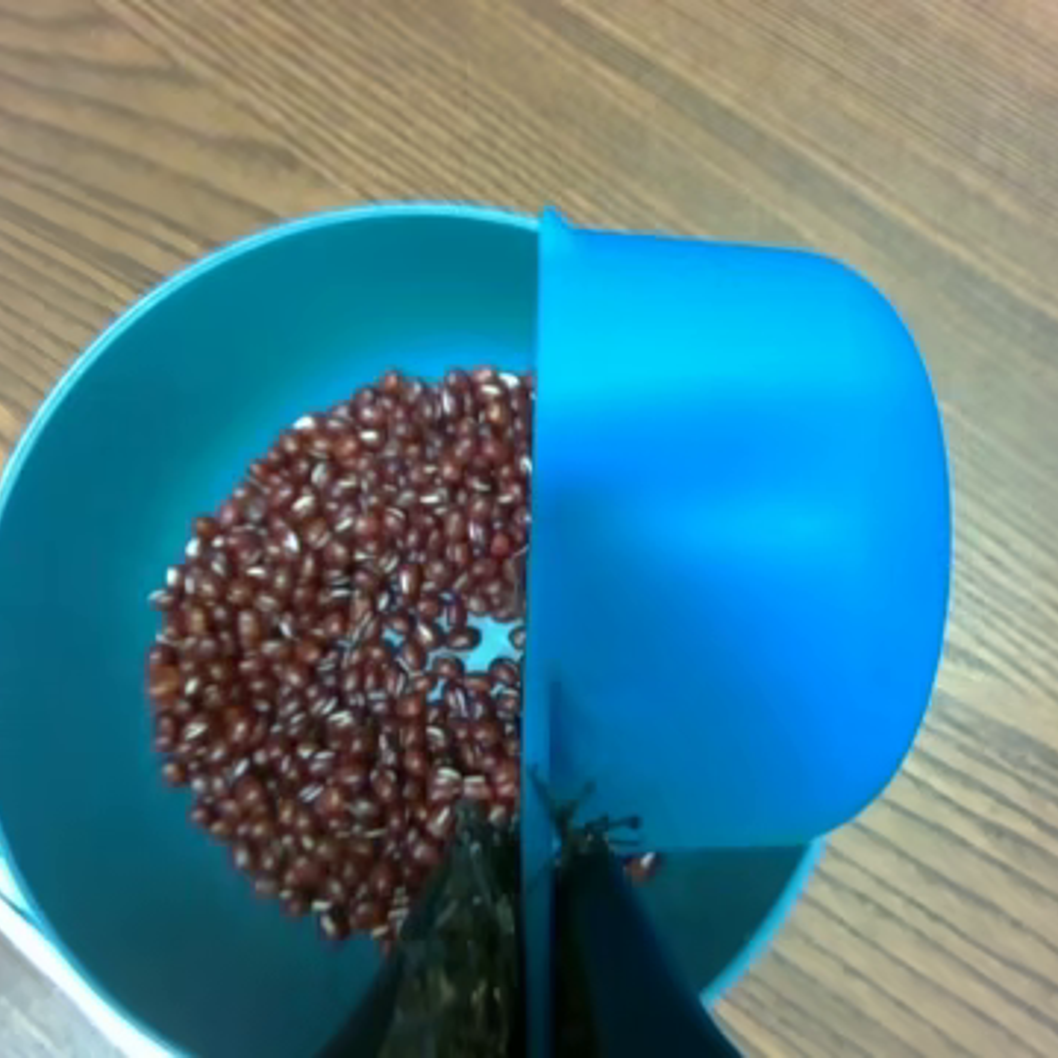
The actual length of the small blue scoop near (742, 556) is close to 7.0 cm.
